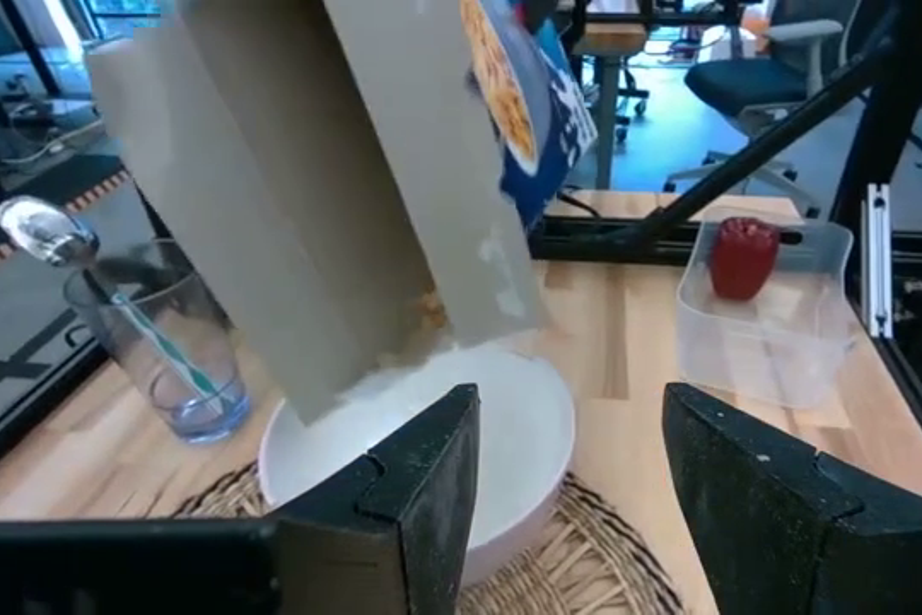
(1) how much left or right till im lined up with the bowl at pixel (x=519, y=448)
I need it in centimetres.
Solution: 1.2 cm left
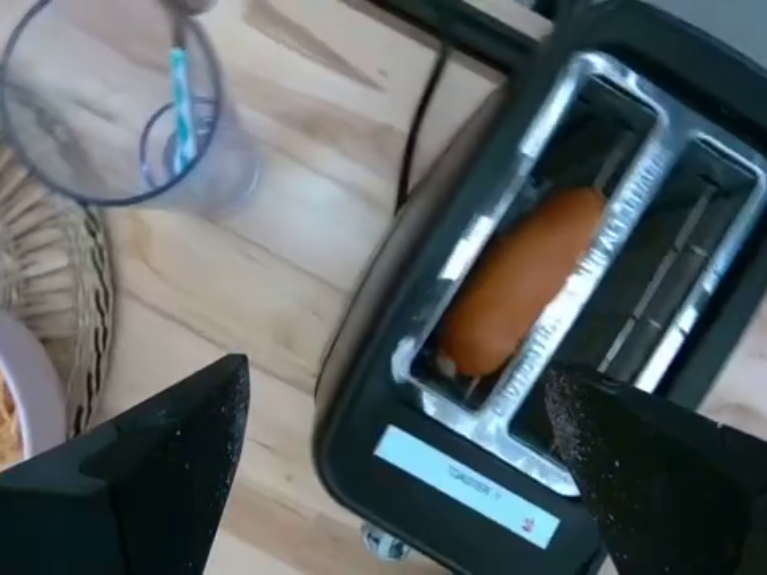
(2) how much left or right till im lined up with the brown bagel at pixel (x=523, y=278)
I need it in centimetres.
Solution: 4.8 cm right
